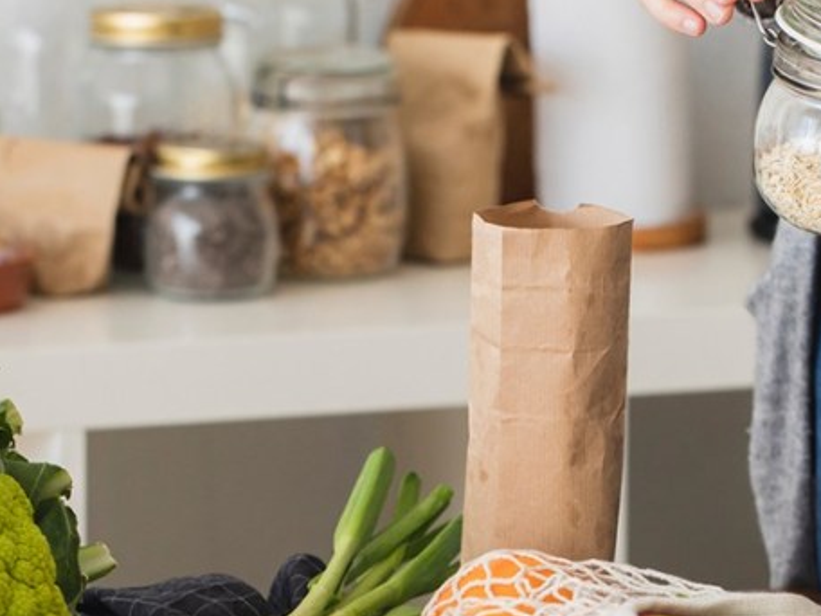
<question>What's the range from the camera to the brown paper bag seen at column 546, row 382?</question>
<answer>~1.49 m</answer>
<question>the brown paper bag seen at column 546, row 382 broader than 0.03 m
(yes/no)</question>
<answer>yes</answer>
<question>Distance from the paper towel roll seen at column 602, row 56 to the brown paper bag seen at column 546, row 382?</question>
<answer>~1.23 m</answer>
<question>Estimate how far from the lens the paper towel roll is.</question>
<answer>~2.70 m</answer>
